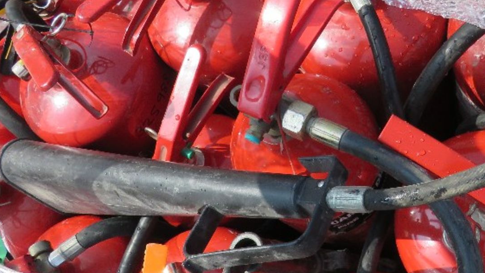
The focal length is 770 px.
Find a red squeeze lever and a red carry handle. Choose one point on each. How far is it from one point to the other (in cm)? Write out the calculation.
Red squeeze lever: pixel (283, 42), depth: about 61.1 cm
Red carry handle: pixel (53, 70), depth: about 68.6 cm
Gap in the image plane: about 21.0 cm
Depth gap = 68.6 - 61.1 = 7.5 cm
Straight-line distance = sqrt(gap in the image plane^2 + depth gap^2) = sqrt(21.0^2 + 7.5^2) = 22.3 cm
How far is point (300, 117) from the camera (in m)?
0.597
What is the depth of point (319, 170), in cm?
56.5
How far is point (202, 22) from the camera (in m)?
0.780
